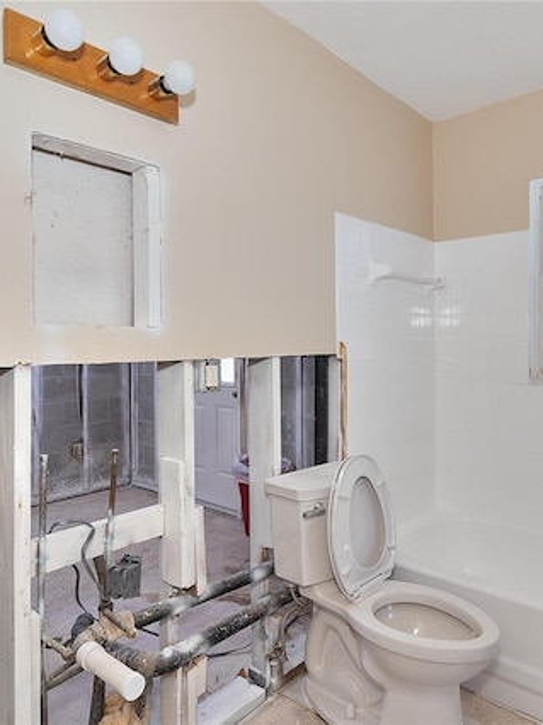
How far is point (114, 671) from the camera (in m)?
1.316
